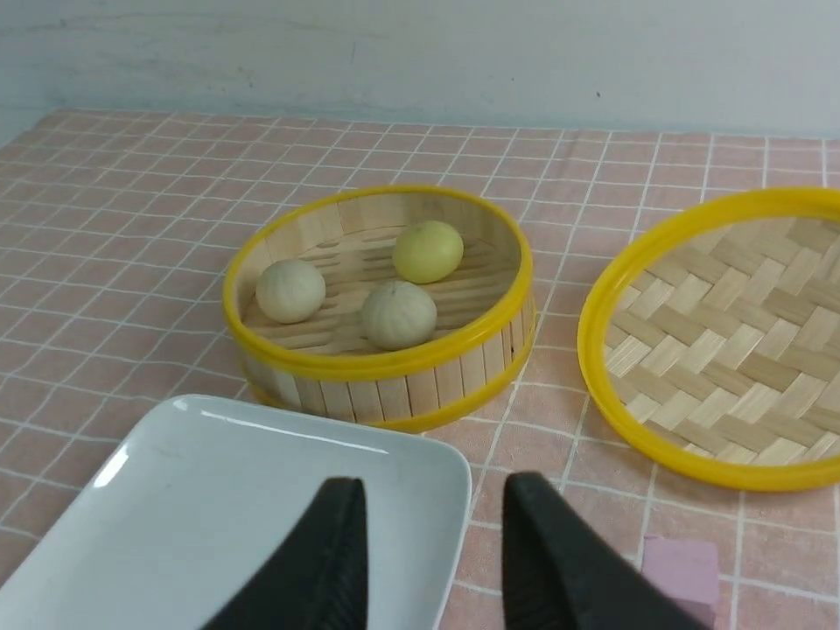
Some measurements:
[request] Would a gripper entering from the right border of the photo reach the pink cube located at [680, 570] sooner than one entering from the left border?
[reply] Yes
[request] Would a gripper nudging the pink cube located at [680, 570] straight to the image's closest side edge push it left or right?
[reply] Right
